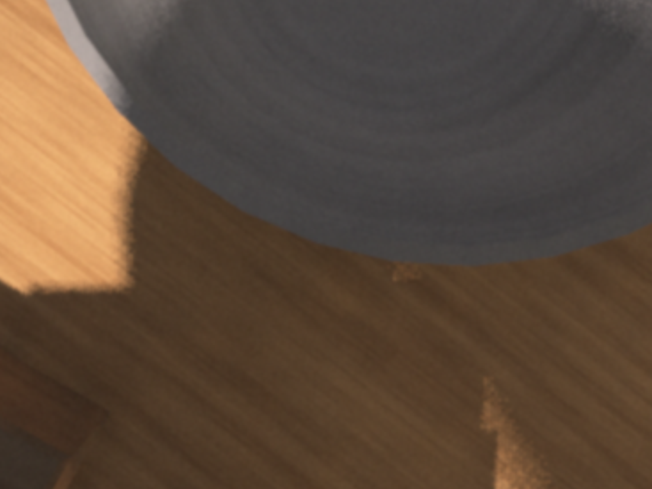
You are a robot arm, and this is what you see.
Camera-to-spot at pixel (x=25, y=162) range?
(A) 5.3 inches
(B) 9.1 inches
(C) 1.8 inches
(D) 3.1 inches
A
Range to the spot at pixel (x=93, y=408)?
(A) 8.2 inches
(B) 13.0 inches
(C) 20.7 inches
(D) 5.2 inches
D
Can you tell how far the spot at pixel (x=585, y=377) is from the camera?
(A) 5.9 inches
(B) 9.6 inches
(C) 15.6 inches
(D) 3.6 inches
A
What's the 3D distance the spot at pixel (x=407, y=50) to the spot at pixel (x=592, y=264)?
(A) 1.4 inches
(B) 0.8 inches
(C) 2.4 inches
C
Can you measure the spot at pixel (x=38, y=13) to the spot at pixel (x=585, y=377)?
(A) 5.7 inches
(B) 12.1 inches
A
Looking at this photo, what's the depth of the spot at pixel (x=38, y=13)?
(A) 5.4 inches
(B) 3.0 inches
A
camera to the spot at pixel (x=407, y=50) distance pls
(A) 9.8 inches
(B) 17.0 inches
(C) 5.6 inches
C
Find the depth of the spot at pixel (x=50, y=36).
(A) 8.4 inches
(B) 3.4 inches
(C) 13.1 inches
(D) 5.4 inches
D
